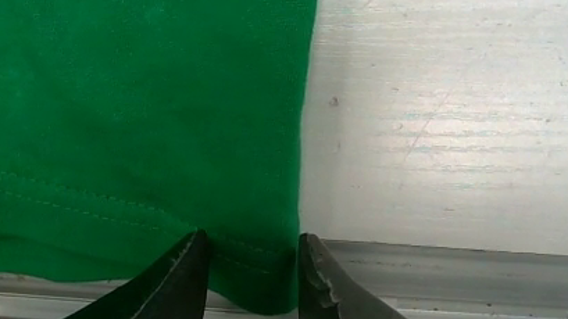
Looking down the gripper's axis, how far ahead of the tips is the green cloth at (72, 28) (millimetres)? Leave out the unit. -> 41
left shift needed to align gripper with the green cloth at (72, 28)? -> Yep
